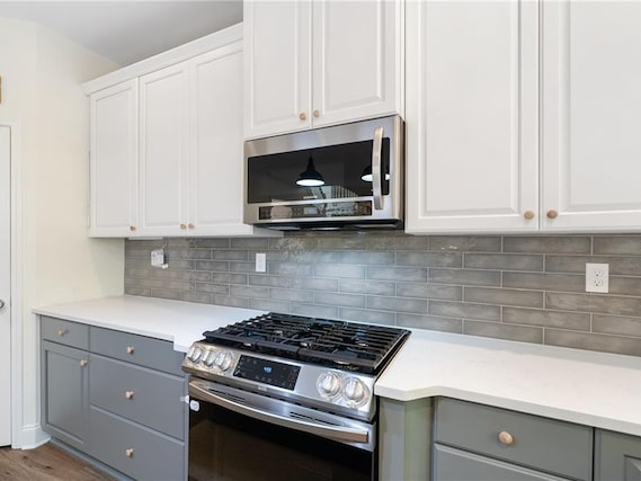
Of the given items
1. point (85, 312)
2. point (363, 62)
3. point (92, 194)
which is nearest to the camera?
point (363, 62)

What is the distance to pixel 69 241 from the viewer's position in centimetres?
264

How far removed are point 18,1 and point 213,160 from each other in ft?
5.11

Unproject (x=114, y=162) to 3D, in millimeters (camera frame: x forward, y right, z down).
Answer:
(2569, -1415, -533)

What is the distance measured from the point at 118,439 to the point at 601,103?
2584 mm

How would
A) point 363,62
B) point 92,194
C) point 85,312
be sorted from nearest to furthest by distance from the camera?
point 363,62
point 85,312
point 92,194

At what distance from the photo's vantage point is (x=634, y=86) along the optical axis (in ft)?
3.94

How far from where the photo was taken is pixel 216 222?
2.10 meters

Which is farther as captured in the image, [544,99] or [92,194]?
[92,194]

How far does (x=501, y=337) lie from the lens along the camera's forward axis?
5.61ft

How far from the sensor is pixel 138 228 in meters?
2.44

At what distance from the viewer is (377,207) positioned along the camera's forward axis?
1.51m

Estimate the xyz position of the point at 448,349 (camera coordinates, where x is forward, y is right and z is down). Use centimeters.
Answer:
(160, 53, 45)

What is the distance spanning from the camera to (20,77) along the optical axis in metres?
2.42

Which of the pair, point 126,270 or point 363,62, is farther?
point 126,270

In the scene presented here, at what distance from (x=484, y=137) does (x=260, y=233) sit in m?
1.15

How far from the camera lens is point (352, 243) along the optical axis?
203cm

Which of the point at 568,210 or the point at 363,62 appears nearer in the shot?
the point at 568,210

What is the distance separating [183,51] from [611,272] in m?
2.38

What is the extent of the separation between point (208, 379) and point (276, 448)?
0.39 m

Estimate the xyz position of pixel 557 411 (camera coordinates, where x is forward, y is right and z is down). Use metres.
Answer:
(1.06, 0.64, 0.46)

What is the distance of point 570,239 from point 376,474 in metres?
1.18

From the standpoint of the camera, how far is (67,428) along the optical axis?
2.27m
